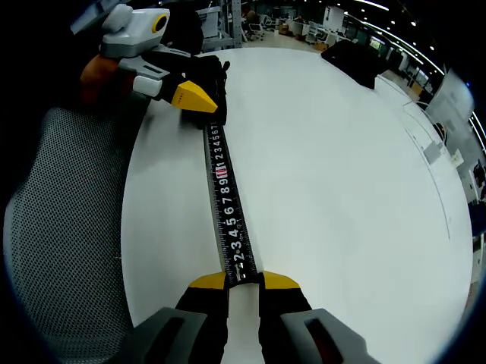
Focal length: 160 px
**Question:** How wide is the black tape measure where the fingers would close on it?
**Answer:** The width of the black tape measure is 1.0 inches.

